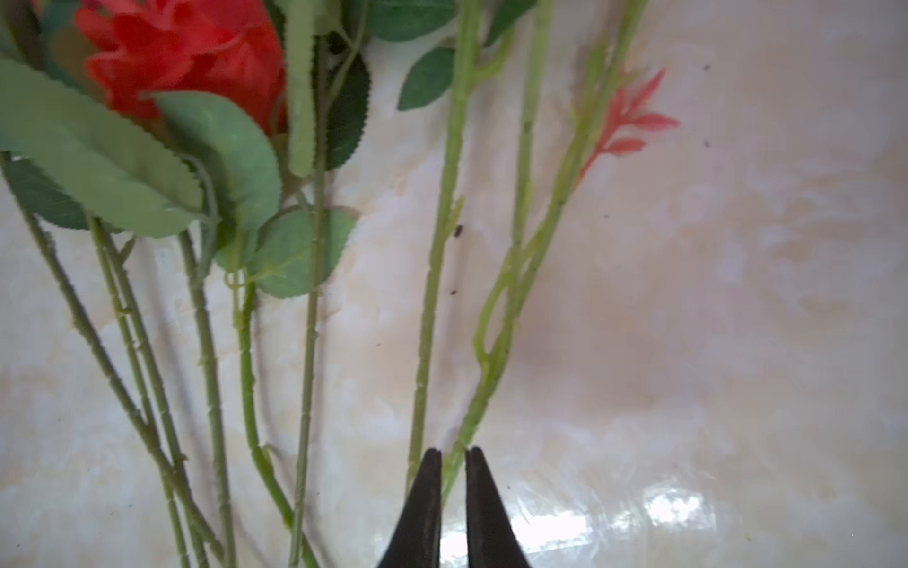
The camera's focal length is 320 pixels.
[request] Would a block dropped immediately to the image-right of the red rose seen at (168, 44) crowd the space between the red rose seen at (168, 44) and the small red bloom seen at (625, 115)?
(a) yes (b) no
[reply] a
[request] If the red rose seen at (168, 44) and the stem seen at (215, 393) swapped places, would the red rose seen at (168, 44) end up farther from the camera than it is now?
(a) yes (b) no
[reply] a
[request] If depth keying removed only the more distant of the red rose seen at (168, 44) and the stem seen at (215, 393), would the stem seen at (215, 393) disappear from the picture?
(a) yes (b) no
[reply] a
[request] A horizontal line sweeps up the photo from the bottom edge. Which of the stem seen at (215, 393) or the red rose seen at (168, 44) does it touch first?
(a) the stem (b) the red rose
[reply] a
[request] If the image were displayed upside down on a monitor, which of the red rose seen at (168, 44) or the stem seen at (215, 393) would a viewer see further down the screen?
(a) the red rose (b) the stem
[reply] a
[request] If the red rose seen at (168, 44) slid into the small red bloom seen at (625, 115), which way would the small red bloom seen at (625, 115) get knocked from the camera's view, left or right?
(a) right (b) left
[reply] a
